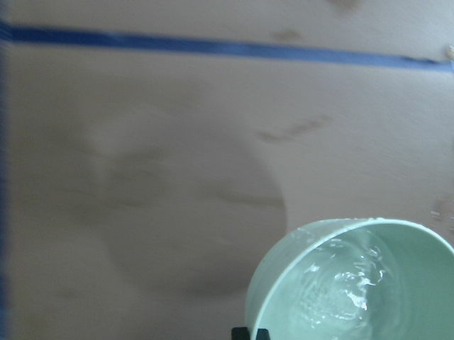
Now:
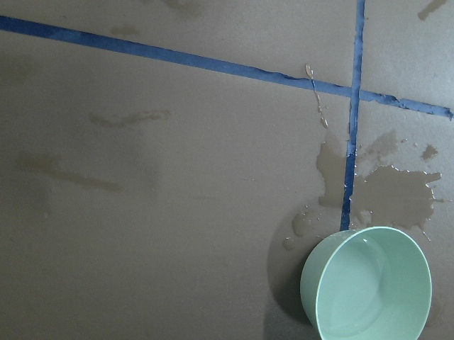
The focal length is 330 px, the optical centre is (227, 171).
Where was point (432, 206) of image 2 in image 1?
out of view
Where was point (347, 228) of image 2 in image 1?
out of view
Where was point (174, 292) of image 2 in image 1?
hidden
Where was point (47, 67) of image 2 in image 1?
[221, 87]
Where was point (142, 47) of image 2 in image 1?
[303, 51]
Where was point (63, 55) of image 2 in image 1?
[234, 72]
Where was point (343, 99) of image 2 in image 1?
out of view
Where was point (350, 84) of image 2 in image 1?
out of view
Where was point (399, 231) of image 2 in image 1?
out of view
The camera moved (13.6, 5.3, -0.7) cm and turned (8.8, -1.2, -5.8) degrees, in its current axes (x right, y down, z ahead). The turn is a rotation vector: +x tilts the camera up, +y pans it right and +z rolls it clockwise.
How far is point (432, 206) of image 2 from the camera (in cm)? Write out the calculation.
Match in image 1: out of view, so can't triangulate
Depth ≈ 35.0 cm
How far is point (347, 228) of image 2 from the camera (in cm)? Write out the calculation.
Match in image 1: out of view, so can't triangulate
Depth ≈ 31.8 cm
